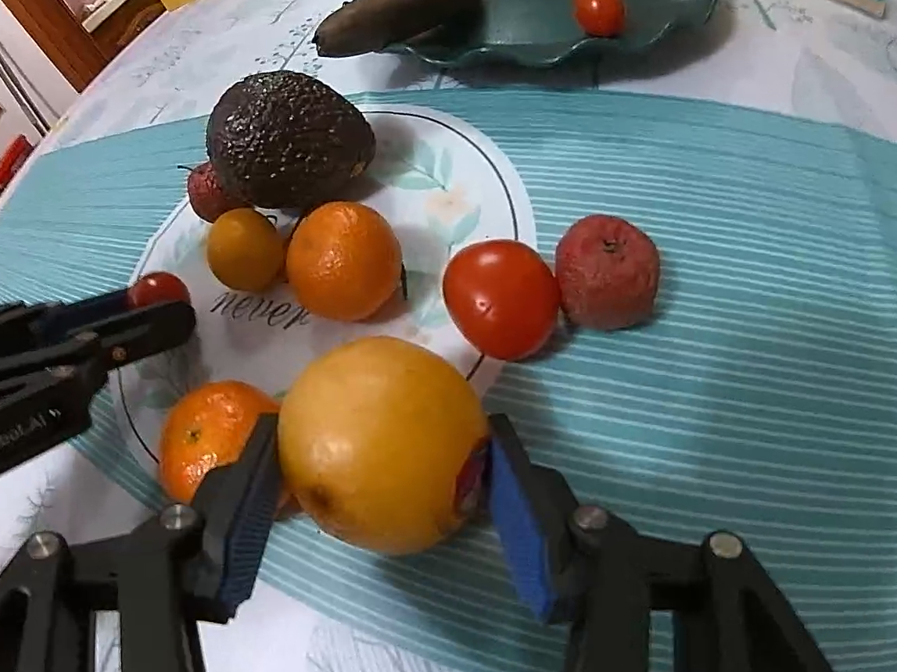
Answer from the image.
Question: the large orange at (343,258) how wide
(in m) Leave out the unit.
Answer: 0.038

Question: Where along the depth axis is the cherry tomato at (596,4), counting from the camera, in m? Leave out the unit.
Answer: 0.187

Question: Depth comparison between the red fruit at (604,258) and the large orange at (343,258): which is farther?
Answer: large orange

